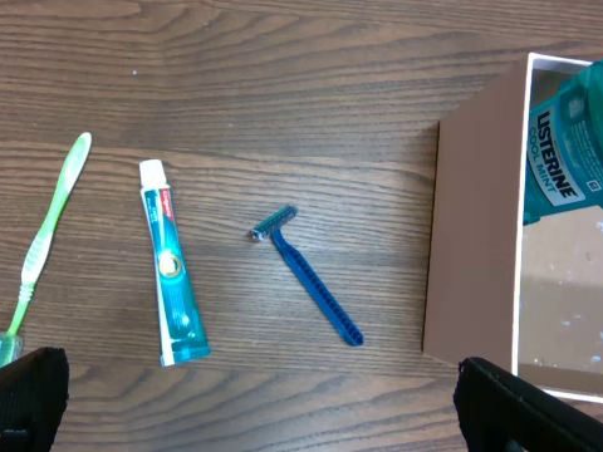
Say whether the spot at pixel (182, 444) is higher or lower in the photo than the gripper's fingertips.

In the photo, the spot at pixel (182, 444) appears lower than the gripper's fingertips.

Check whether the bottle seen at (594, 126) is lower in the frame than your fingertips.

No.

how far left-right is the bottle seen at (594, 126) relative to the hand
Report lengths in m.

With respect to the gripper tips, the lateral displacement of the bottle seen at (594, 126) is 0.170 m right.

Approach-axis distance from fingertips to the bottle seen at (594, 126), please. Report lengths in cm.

The bottle seen at (594, 126) lies ahead of the gripper tips, along the gripper axis, by 13.6 cm.

